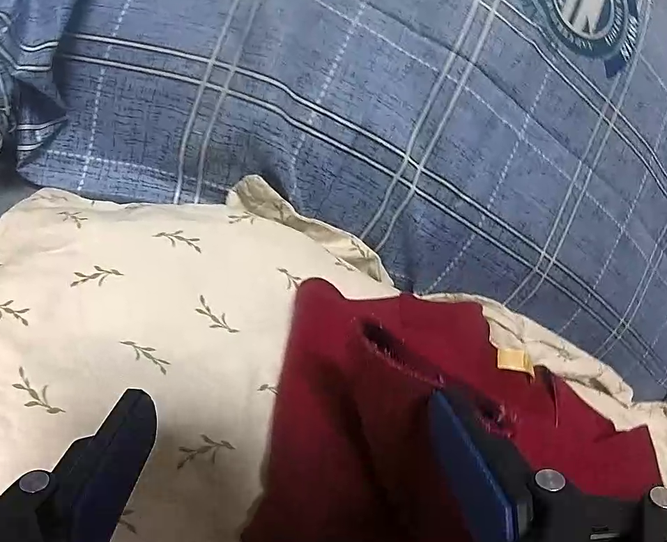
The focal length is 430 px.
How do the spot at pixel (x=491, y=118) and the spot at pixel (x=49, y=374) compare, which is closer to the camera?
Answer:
The spot at pixel (x=49, y=374)
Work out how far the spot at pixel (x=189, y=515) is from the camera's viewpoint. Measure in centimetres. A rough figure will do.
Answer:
About 14 cm
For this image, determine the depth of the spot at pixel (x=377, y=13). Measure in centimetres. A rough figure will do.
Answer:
About 26 cm
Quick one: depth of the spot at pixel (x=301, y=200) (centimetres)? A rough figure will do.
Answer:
About 29 cm
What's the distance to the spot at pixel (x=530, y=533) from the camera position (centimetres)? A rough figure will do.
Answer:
About 6 cm
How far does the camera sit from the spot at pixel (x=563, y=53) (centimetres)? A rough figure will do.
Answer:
About 29 cm
